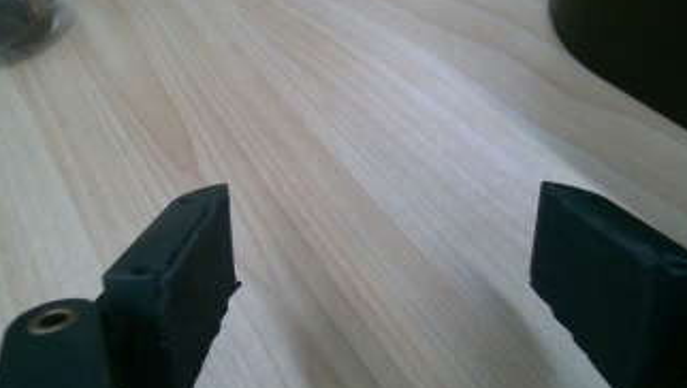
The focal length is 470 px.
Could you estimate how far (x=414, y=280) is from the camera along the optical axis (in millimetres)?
123

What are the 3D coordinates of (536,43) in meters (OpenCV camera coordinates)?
(0.066, -0.051, 0.155)

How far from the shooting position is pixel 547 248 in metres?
0.089

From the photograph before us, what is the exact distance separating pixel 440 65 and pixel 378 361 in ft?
0.324

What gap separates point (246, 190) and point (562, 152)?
95 millimetres

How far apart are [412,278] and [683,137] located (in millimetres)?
87

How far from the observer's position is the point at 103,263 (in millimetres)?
141

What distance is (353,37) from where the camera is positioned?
0.172 metres

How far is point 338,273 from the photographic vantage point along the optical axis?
0.127 metres

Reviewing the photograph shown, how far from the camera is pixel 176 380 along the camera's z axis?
66mm

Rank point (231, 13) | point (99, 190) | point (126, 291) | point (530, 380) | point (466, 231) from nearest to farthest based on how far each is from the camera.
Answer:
point (126, 291) → point (530, 380) → point (466, 231) → point (99, 190) → point (231, 13)

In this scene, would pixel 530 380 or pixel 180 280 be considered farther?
pixel 530 380

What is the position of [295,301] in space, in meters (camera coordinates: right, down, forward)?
(-0.013, 0.029, 0.126)

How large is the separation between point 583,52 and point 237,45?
123 mm

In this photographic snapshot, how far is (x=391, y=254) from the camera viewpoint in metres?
0.128

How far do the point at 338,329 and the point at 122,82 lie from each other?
13.1cm

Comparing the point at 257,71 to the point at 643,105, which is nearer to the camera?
the point at 643,105

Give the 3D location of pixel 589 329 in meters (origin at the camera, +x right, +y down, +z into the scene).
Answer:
(0.041, 0.023, 0.078)

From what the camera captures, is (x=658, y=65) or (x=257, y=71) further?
(x=257, y=71)

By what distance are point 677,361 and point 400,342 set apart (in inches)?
2.41

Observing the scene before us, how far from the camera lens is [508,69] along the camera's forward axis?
0.152 m

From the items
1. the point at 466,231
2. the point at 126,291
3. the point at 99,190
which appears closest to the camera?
the point at 126,291

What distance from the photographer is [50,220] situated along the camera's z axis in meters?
0.153
